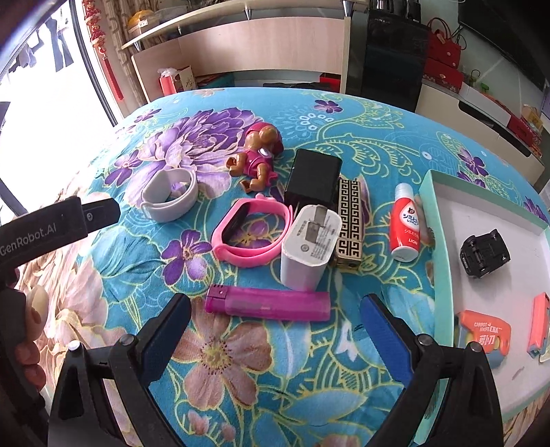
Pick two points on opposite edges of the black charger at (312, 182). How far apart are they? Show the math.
Physical size: about 4.0 cm
Opposite edges: (287, 180), (337, 185)
Size in the image = sqrt((337 - 287)^2 + (185 - 180)^2) = 50 px
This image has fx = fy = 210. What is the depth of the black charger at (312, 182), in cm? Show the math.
Distance = focal length * physical size / size in the image = 210 * 4.0 / 50 = 16.8 cm
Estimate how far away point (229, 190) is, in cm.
19.2
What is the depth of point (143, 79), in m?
0.873
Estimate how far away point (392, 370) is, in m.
0.064
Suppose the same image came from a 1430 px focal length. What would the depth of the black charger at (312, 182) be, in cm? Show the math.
Distance = focal length * physical size / size in the image = 1430 * 4.0 / 50 = 114.4 cm
